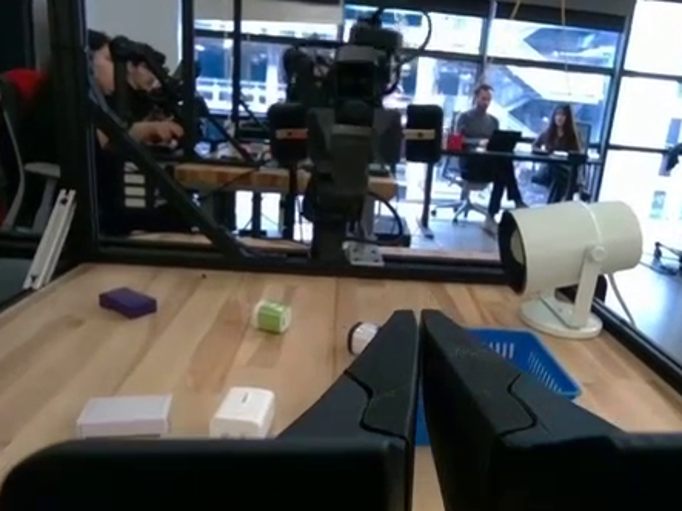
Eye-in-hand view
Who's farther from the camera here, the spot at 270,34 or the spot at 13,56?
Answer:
spot at 270,34
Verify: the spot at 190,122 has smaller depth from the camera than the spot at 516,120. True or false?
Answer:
true
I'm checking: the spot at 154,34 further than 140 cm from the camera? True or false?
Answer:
true
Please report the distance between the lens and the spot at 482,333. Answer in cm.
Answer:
48
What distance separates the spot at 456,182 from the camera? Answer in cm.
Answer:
376
